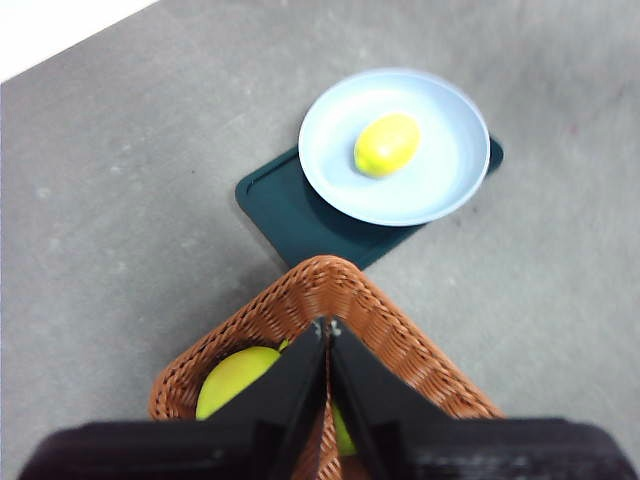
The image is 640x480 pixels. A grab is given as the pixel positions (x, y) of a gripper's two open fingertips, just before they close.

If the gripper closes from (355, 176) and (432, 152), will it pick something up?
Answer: No

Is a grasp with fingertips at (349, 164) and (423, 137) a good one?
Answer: Yes

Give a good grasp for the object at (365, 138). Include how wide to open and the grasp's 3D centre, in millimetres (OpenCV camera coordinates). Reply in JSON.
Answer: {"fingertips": [[359, 129], [418, 172]], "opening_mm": 83, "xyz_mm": [64, -96, 483]}

